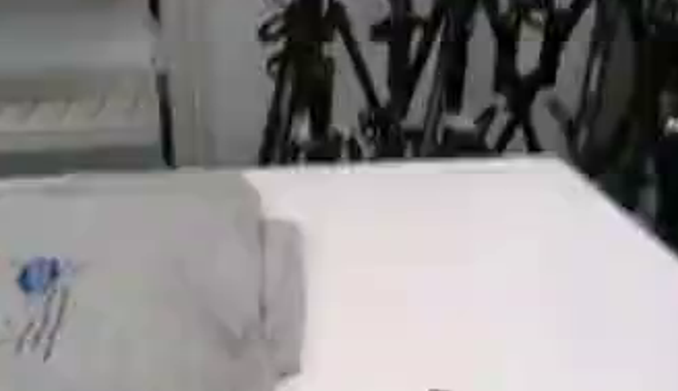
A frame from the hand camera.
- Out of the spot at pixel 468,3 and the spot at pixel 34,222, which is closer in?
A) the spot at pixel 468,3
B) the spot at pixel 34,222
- B)
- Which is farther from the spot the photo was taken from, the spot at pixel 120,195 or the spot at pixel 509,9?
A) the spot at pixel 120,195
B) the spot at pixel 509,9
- B)
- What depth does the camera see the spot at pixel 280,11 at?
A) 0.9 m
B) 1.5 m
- B)
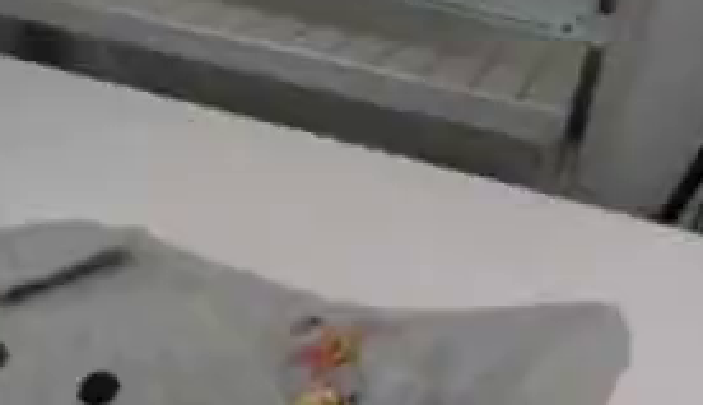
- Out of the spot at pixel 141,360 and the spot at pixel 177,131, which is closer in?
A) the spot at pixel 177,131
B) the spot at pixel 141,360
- B)
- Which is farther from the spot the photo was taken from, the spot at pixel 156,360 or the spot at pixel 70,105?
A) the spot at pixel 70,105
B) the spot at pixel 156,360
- A)
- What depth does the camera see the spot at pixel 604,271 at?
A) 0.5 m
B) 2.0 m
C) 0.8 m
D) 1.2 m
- A)
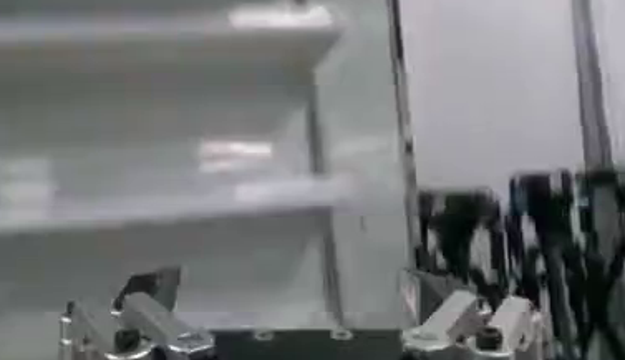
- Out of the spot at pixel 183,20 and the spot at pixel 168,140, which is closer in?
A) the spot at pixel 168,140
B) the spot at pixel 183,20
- B)
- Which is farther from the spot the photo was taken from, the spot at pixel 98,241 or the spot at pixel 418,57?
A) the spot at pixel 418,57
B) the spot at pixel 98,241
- A)
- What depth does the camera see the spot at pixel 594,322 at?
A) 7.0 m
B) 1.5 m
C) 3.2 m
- B)
